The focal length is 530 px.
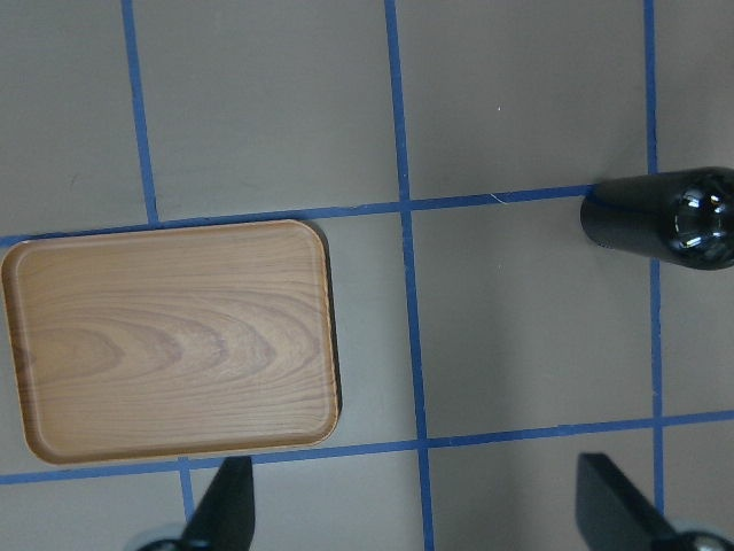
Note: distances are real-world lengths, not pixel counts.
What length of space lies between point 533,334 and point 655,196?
0.621ft

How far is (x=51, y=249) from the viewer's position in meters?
0.511

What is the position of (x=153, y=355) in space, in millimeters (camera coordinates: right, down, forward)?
(-214, 77, 524)

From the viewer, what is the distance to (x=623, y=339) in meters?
0.536

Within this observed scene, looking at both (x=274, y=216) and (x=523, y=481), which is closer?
(x=274, y=216)

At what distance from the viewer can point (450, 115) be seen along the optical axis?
0.508m

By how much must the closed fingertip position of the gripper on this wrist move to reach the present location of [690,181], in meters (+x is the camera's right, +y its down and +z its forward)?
(0.208, -0.123, 0.204)

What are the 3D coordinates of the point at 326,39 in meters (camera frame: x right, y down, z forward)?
(-0.041, -0.222, 0.497)

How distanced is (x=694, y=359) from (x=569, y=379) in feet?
0.425

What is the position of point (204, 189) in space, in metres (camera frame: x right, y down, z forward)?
(-0.158, -0.084, 0.510)

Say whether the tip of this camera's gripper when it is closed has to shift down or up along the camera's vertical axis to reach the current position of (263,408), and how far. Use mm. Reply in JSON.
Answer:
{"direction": "down", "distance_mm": 73}

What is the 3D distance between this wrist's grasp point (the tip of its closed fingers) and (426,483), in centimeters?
41.9

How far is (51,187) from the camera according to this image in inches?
19.93

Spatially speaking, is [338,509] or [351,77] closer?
[351,77]

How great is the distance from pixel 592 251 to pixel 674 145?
129 mm

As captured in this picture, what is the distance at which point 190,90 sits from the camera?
0.500m

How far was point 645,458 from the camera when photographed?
55.0cm

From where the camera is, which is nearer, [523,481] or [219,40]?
[219,40]

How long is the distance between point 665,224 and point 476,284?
18.8 centimetres

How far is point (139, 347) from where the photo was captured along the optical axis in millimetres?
523

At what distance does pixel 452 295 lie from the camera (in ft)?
1.728

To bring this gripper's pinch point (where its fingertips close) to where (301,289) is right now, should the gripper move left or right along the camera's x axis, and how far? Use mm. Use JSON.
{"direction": "left", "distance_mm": 80}

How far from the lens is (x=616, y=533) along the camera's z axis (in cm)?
12.3

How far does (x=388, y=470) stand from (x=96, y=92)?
0.464 meters

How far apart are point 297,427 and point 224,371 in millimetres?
93
